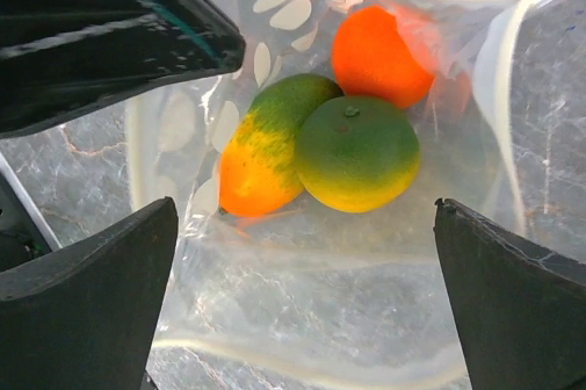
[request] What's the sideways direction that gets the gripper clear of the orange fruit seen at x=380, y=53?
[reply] Left.
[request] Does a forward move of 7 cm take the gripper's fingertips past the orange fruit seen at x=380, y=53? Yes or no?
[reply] No.
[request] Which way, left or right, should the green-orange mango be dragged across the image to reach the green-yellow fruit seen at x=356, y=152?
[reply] Right.
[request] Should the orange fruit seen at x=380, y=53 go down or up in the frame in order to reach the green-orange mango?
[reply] Down.
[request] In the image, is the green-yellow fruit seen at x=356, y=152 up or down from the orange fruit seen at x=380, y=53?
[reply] Down.
